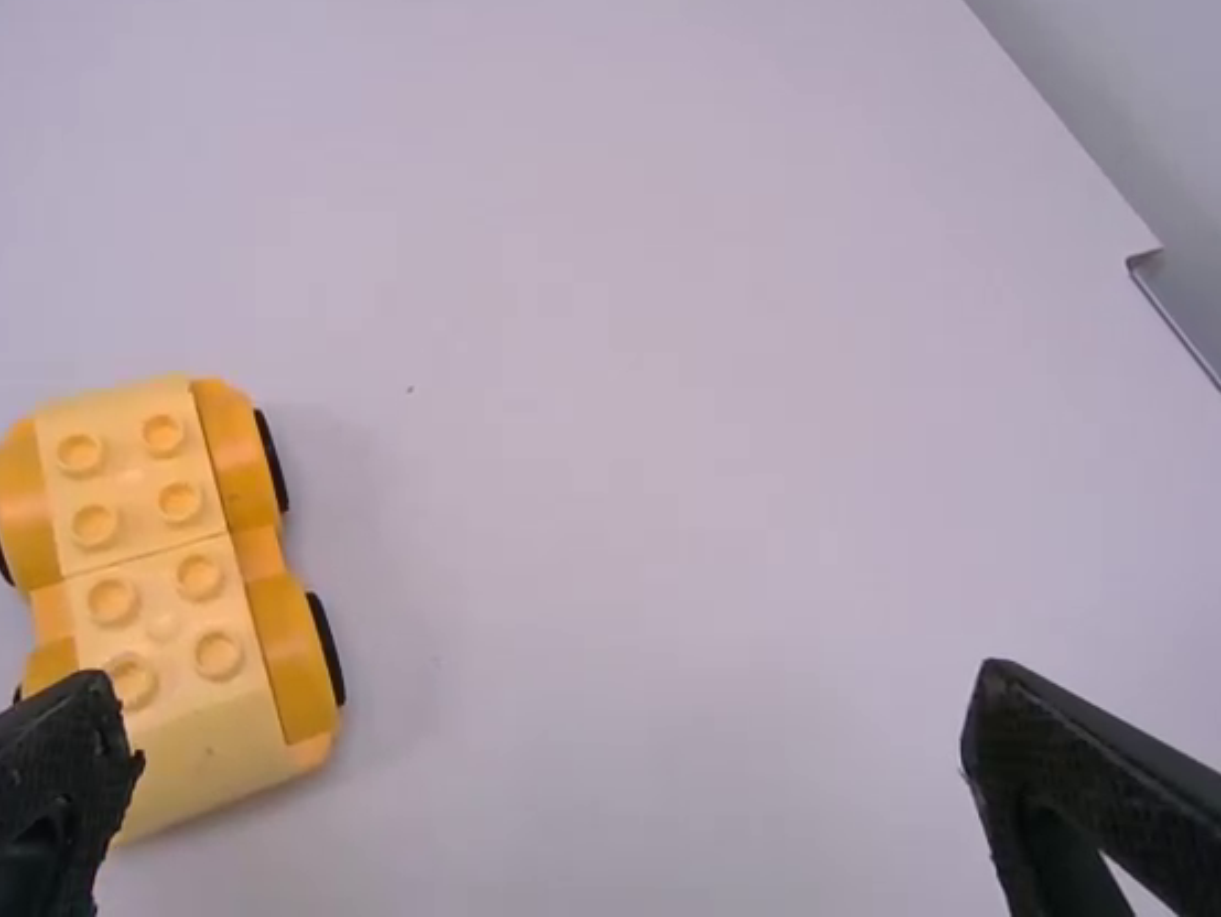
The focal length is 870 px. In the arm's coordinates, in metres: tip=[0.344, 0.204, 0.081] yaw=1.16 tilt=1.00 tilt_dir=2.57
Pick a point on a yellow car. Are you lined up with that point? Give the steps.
Yellow car: pixel (133, 503)
Where the gripper would land, going straight down: (422, 812)
Offset right in the image ≈ -0.067 m
Offset up in the image ≈ 0.053 m
Image right, in the arm's axes = (cos(yaw), sin(yaw)) = (cos(1.16), sin(1.16)) = (0.399, 0.917)
Image up, in the arm's axes = (-sin(yaw), cos(yaw)) = (-0.917, 0.399)
Move = offset right × image right + offset up × image up = -0.067 × (0.399, 0.917) + 0.053 × (-0.917, 0.399) = (-0.075, -0.040) m
New position = tip + move = (0.344, 0.204) + (-0.075, -0.040) = (0.269, 0.164) m
Length of the move = √((-0.075)² + (-0.040)²) = 0.085 m
Lined up (within 0.02 m)? 0.085 ≥ 0.02, so no
